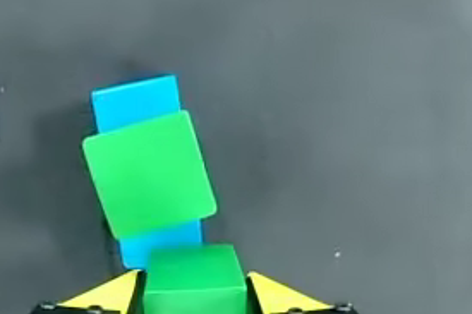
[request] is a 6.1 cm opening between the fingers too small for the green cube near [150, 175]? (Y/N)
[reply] N
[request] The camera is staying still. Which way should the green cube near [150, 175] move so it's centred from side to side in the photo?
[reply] Right
